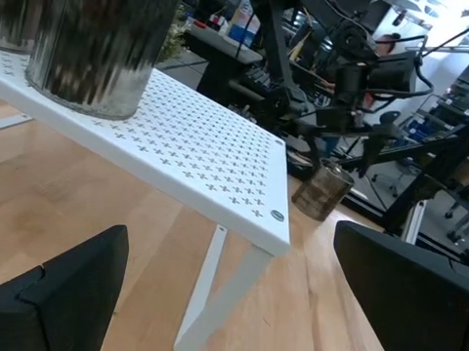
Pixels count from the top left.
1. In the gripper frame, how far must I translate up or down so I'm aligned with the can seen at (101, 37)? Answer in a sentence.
The can seen at (101, 37) is 70 mm up.
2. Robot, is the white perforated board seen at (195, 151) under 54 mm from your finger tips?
no
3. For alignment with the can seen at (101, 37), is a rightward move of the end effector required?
no
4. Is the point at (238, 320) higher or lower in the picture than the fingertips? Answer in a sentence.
In the picture, the point at (238, 320) appears lower than the fingertips.
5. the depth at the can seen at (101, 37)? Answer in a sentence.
I'd say 177 mm.
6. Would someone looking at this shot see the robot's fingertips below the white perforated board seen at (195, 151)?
Yes.
